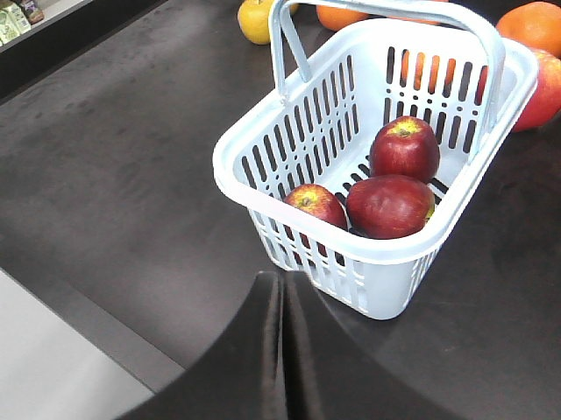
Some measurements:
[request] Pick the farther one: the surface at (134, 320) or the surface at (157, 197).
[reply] the surface at (157, 197)
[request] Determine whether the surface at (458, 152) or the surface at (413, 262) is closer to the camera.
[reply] the surface at (413, 262)
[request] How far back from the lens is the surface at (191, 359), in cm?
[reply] about 39.3 cm
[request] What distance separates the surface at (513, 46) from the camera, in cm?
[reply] about 38.3 cm
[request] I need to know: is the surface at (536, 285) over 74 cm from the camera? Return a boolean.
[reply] false
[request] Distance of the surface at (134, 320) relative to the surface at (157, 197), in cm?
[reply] about 17.4 cm
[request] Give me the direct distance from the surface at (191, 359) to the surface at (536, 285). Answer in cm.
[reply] about 31.8 cm
